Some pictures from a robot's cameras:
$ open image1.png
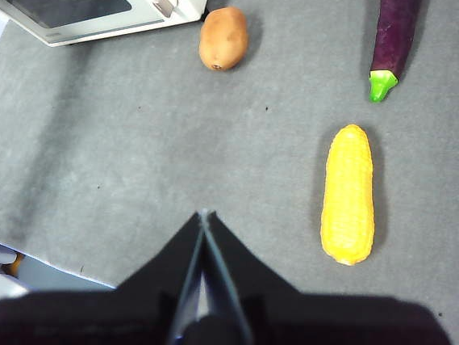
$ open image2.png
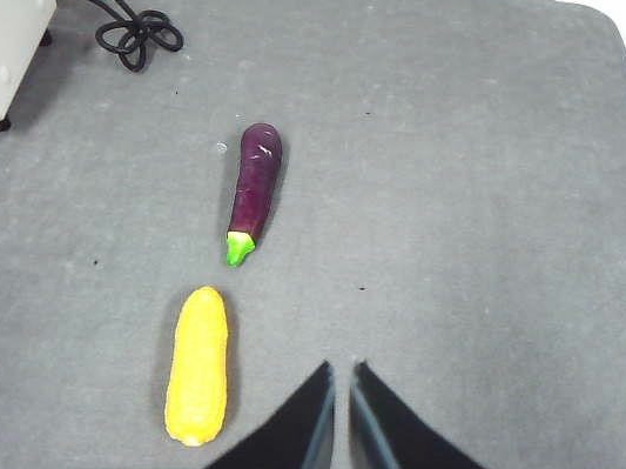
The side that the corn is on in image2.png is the left.
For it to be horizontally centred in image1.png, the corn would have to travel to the left.
